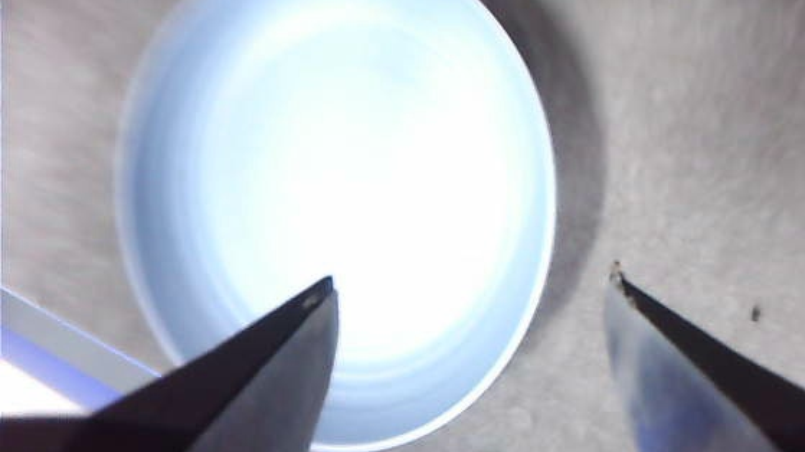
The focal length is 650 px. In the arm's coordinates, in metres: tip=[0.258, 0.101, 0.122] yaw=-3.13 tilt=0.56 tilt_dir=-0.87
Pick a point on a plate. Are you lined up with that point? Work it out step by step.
Plate: pixel (337, 120)
Going straight down, the gripper lands at: (585, 254)
Offset right in the image ≈ -0.106 m
Offset up in the image ≈ 0.053 m
Image right, in the arm's axes = (cos(yaw), sin(yaw)) = (cos(-3.13), sin(-3.13)) = (-1.000, -0.012)
Image up, in the arm's axes = (-sin(yaw), cos(yaw)) = (0.012, -1.000)
Move = offset right · image right + offset up · image up = -0.106 · (-1.000, -0.012) + 0.053 · (0.012, -1.000) = (0.107, -0.052) m
Goal = tip + move = (0.258, 0.101) + (0.107, -0.052) = (0.365, 0.049) m
Length of the move = √(0.107² + (-0.052)²) = 0.119 m
Lined up (within 0.02 m)? 0.119 ≥ 0.02, so no
